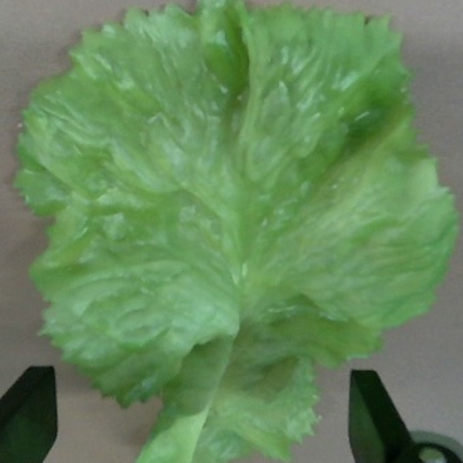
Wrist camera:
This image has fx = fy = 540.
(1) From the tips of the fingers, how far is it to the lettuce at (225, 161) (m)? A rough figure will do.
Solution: 0.07
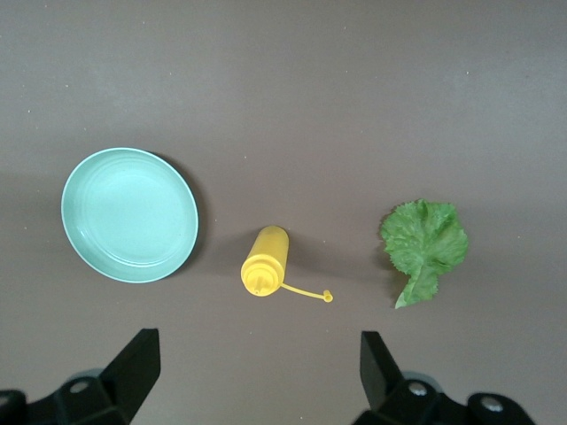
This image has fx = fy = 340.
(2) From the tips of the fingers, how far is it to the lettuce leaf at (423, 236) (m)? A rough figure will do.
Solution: 0.39
